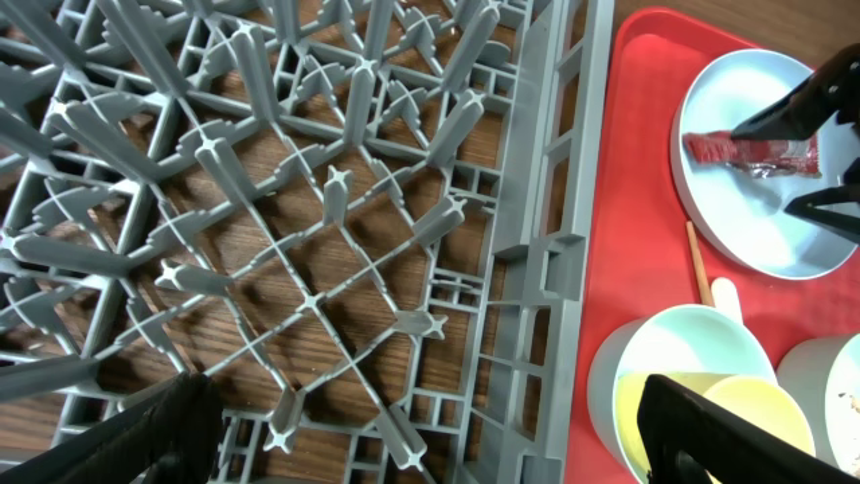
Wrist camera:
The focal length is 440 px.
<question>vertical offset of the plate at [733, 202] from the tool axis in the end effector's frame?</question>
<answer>The gripper's vertical error to the plate at [733, 202], expressed in its own frame, is 4.7 cm down.</answer>
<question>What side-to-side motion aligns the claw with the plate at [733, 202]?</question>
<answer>Roughly 23.5 cm to the right for the plate at [733, 202].</answer>
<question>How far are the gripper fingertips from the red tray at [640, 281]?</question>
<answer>Distance is 26.4 cm.</answer>
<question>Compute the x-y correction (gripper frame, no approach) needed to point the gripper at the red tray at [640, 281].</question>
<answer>The sideways and vertical offset from the gripper's axis to the red tray at [640, 281] is 15.0 cm to the right and 9.0 cm down.</answer>
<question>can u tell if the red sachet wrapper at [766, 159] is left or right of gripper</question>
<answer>Confirmed: right.</answer>
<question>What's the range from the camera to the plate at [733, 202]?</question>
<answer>It's roughly 33.7 cm from the lens.</answer>
